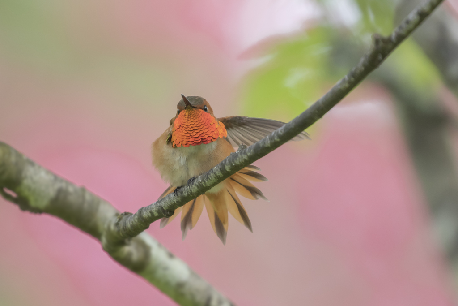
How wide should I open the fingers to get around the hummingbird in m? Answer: roughly 0.069 m
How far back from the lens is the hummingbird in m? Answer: roughly 0.245 m
